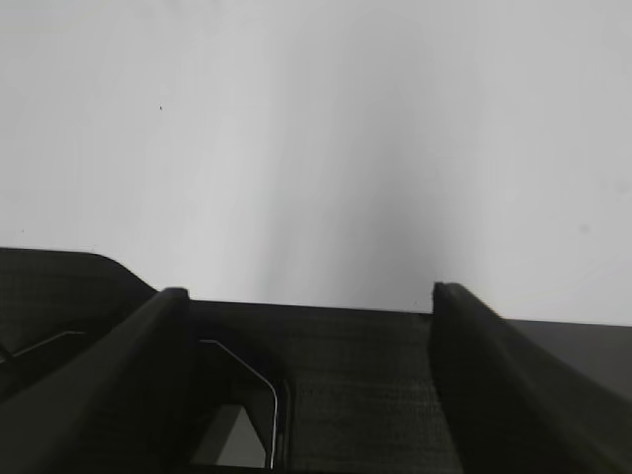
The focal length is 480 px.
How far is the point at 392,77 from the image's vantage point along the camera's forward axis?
29.5 cm

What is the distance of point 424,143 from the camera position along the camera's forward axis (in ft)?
0.957

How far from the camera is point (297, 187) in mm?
288

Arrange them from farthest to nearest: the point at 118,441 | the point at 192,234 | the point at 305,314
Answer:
the point at 305,314 > the point at 192,234 > the point at 118,441

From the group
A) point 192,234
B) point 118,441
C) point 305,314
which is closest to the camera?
point 118,441

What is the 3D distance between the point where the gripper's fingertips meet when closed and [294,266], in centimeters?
16.3

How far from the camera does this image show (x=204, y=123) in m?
0.291

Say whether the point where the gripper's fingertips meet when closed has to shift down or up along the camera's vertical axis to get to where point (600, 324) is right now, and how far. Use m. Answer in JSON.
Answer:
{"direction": "down", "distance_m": 0.035}

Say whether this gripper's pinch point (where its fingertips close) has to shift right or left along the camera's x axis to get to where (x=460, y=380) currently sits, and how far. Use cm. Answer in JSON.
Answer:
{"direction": "right", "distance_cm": 3.1}

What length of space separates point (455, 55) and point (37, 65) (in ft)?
0.828

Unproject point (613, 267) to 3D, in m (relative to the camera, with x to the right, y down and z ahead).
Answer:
(0.173, 0.028, 0.286)

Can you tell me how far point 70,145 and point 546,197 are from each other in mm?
283

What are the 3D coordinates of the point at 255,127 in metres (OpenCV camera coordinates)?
(-0.038, -0.055, 0.291)

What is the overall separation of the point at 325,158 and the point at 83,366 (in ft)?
0.723

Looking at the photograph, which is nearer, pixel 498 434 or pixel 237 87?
pixel 498 434

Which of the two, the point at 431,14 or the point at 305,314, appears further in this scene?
the point at 305,314

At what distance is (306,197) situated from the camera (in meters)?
0.287

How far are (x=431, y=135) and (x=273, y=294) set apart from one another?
13.4 centimetres

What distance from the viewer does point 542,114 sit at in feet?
0.966

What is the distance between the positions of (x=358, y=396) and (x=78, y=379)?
826 mm

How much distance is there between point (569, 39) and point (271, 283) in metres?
0.234

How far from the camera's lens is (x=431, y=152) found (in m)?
0.291

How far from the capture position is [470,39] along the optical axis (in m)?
0.298

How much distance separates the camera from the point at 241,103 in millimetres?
293

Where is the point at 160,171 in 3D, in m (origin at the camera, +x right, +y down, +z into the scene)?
(-0.093, -0.028, 0.288)

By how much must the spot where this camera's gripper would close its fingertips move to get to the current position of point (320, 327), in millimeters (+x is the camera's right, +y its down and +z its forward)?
(5, 160, 709)

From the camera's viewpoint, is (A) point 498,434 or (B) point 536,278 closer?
(A) point 498,434
